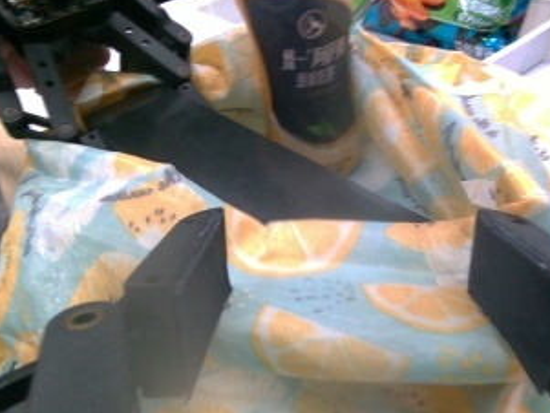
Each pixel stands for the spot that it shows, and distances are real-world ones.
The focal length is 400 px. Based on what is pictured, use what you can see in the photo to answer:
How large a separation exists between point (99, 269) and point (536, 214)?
0.403 ft

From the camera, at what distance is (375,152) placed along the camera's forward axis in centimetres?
22.1

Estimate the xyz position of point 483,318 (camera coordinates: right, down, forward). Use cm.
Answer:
(4.8, 2.6, 8.8)

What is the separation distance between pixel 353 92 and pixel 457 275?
0.453 ft

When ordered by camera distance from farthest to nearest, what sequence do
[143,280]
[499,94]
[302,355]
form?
[499,94]
[302,355]
[143,280]

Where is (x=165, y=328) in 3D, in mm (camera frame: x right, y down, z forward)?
(-18, 20, 68)

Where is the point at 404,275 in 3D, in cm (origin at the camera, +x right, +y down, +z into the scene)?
(3.6, 1.9, 10.6)

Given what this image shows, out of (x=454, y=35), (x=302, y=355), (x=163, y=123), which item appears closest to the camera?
(x=302, y=355)

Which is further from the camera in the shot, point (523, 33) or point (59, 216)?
point (523, 33)

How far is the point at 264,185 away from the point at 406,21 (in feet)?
0.83

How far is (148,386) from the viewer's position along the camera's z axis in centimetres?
7.1

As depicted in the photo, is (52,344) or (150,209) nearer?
(52,344)

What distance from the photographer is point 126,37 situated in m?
0.21

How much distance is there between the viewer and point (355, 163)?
0.24 meters

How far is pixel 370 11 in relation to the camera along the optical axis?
380mm

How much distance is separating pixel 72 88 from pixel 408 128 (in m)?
0.17

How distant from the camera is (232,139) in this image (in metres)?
0.20

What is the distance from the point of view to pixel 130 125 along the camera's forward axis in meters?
0.21

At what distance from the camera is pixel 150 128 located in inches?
8.21

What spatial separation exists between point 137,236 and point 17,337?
0.136 feet

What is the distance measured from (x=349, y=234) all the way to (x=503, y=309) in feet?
0.16

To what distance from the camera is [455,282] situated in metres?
0.10

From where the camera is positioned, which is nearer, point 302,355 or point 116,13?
point 302,355
